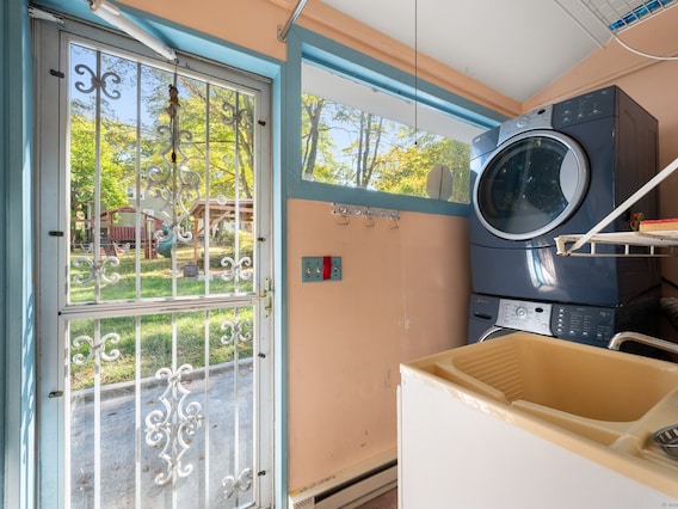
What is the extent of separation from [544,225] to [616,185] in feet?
0.95

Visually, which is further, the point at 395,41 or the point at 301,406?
the point at 395,41

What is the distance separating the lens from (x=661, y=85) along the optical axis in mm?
1552

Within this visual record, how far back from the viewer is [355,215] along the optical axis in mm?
1436

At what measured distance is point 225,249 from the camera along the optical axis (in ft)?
4.14

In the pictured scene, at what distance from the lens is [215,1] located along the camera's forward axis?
45.0 inches

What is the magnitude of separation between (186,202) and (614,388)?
1.54m

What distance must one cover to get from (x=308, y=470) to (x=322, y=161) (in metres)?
1.43

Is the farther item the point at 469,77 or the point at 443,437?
the point at 469,77

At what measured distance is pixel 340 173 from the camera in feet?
5.06

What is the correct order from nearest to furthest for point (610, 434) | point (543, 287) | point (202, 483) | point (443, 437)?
point (610, 434) → point (443, 437) → point (202, 483) → point (543, 287)

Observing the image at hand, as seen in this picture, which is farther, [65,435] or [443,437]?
[65,435]

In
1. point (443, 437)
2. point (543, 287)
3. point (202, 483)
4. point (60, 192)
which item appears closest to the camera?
point (443, 437)

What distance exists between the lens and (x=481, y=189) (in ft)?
5.41

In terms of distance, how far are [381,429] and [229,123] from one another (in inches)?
64.5

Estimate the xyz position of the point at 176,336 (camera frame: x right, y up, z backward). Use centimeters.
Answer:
(-64, -32, -117)

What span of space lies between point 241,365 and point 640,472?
4.07 ft

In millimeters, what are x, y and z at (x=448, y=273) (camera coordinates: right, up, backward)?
(668, -113, -1796)

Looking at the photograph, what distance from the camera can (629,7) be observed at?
1.29 m

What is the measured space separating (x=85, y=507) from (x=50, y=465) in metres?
0.20

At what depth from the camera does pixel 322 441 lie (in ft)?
4.43

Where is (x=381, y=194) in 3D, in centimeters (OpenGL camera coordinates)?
(22, 31, -154)

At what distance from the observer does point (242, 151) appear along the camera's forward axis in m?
1.31
